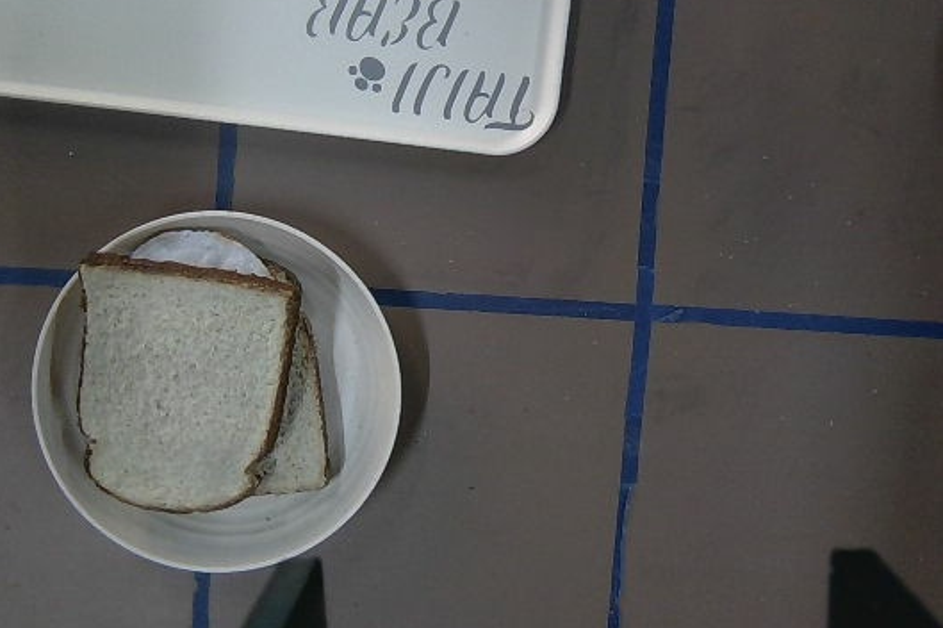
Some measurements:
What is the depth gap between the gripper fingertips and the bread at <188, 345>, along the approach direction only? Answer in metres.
0.275
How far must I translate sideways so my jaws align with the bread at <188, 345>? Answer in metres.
left by 0.182
